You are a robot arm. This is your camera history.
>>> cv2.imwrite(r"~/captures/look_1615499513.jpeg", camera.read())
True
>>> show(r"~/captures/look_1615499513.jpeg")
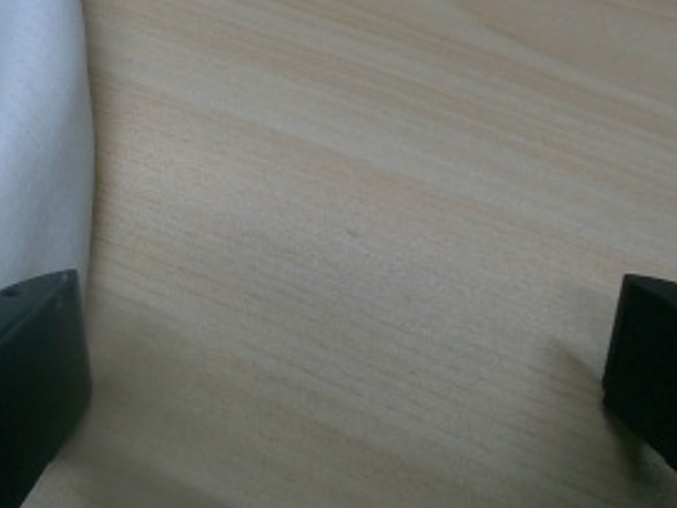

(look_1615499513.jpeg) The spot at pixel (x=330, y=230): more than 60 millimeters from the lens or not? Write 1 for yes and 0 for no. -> 1
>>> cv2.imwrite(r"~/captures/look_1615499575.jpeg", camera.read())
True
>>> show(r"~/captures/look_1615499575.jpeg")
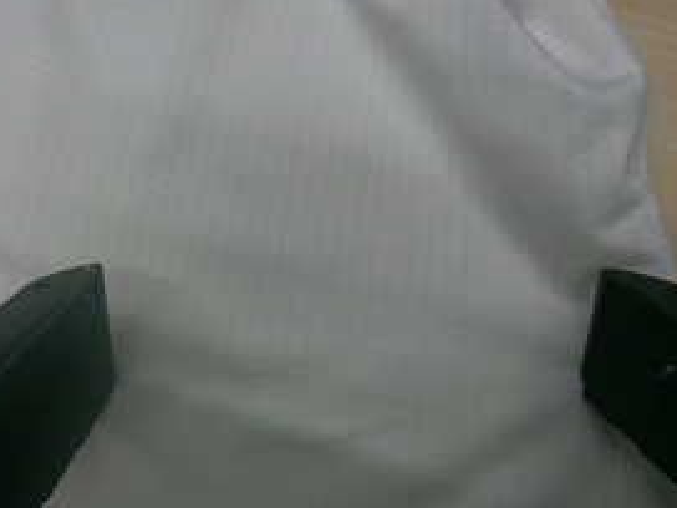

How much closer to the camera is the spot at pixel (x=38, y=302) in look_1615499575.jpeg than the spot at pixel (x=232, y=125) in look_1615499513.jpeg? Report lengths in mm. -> 62
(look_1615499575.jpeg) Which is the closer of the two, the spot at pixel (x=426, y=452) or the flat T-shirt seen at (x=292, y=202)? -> spot at pixel (x=426, y=452)
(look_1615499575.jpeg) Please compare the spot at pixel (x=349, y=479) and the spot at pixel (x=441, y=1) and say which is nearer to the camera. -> spot at pixel (x=349, y=479)
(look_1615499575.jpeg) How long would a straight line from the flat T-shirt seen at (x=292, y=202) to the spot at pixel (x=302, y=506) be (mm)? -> 60
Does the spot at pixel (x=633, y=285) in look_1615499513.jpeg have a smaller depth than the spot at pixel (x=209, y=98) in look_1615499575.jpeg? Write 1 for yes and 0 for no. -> 1
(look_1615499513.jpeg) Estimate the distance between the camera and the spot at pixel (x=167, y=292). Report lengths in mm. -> 114
